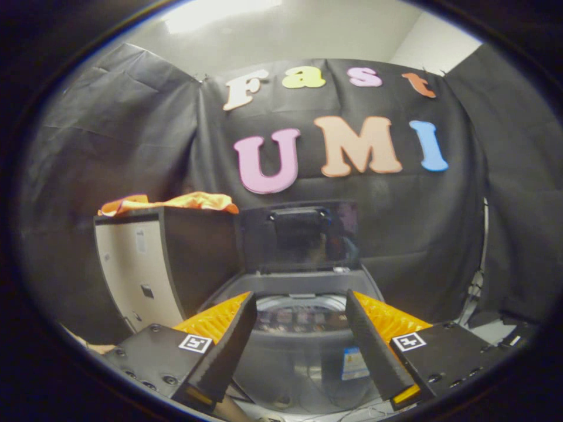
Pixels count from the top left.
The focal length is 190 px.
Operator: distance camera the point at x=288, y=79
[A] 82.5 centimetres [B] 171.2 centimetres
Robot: A
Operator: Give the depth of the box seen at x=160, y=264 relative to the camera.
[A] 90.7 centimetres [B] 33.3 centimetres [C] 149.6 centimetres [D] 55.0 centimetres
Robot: B
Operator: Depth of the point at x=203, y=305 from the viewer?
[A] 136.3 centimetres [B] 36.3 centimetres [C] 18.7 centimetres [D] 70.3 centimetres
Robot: B
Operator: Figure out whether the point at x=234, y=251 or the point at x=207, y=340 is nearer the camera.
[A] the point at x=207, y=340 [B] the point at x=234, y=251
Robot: A
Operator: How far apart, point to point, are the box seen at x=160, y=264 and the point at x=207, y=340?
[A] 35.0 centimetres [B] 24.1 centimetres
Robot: A
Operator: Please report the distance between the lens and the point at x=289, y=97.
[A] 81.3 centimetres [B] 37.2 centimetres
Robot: A
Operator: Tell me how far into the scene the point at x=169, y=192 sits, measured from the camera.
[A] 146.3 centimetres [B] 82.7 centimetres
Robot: B
